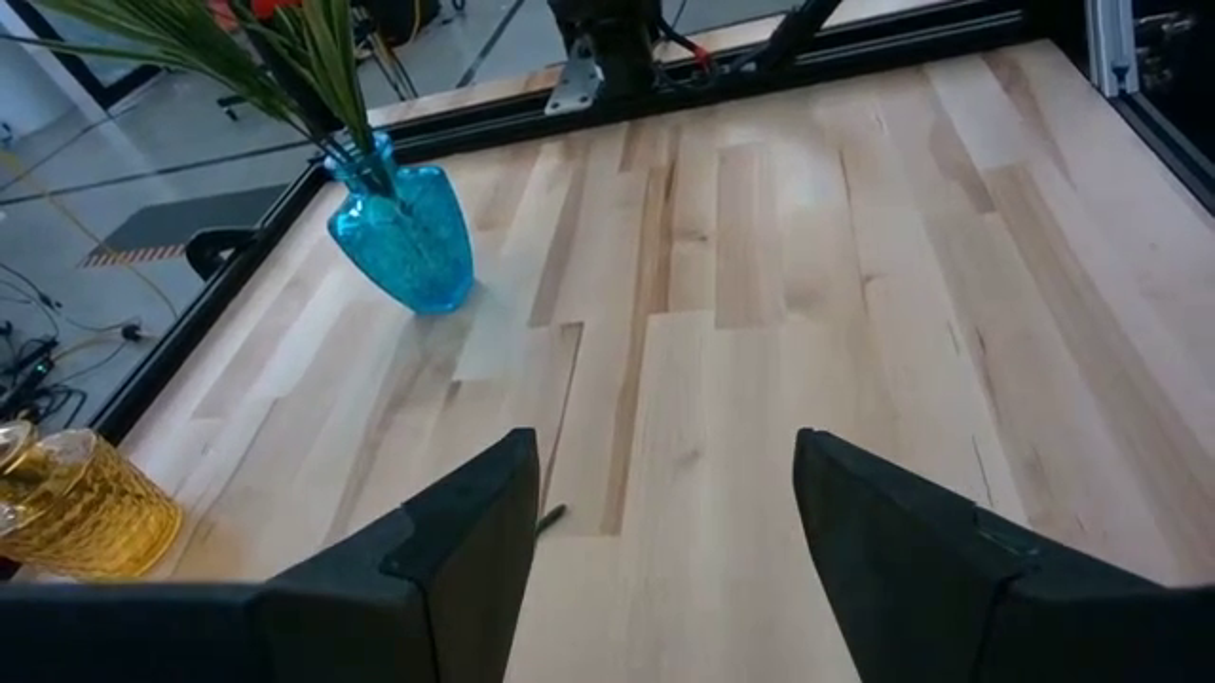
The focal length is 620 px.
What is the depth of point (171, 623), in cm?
3.5
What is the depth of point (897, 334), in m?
0.338
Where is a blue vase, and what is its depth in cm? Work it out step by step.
Location: (399, 228)
Endpoints: (366, 156), (440, 312)
Apparent span = sqrt((440 - 366)^2 + (312 - 156)^2) = 173 px
Real span: about 12.1 cm
Depth = focal length * real span / apparent span = 620 * 12.1 / 173 = 43.4 cm
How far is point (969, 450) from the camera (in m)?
0.282
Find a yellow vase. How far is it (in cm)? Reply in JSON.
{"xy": [90, 520], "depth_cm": 33.7}
